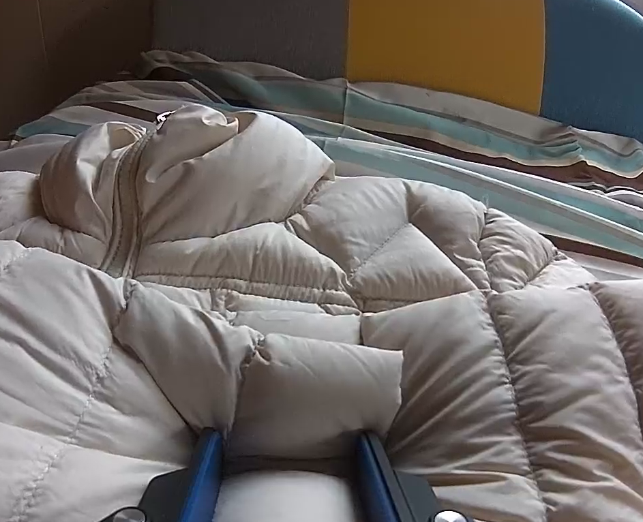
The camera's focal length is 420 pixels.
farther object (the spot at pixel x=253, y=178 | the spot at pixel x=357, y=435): The spot at pixel x=253, y=178.
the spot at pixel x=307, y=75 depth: 0.752 m.
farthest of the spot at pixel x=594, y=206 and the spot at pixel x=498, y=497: The spot at pixel x=594, y=206.
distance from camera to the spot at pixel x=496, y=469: 0.095 m.
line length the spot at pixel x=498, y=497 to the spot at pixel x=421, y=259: 0.107 m.
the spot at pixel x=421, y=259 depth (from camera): 0.177 m.
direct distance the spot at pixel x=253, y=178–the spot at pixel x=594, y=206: 0.480 m.
